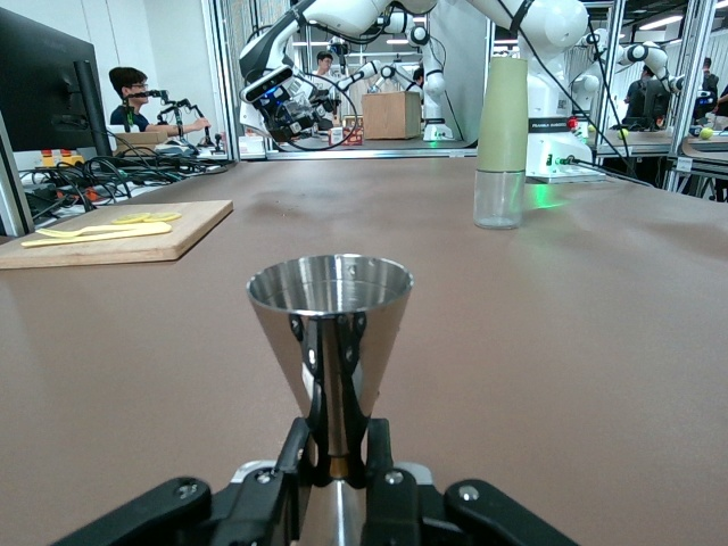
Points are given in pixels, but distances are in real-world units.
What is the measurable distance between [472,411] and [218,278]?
0.326m

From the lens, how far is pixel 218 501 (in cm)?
11.5

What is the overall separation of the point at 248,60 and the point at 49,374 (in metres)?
0.877

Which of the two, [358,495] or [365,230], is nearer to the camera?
[358,495]

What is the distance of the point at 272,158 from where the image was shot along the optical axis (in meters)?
2.430

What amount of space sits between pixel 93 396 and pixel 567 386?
0.297 meters

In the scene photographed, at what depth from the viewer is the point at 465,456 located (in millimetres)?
218

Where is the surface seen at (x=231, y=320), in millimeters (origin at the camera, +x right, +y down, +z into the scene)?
(-117, 37, 376)

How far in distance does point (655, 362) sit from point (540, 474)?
15.0cm

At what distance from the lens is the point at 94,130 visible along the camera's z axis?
1.292m

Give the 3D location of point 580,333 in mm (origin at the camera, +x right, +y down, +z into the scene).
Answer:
(164, 43, 338)

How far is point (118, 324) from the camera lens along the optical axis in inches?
14.75

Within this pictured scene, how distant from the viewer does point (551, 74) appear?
1.091m

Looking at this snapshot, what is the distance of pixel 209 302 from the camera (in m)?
0.416

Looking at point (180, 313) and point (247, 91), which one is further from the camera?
point (247, 91)

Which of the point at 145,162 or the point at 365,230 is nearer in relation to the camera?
the point at 365,230

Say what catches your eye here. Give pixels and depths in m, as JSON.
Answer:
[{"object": "shiny steel jigger", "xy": [331, 330], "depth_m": 0.110}]

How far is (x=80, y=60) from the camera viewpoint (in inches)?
48.11
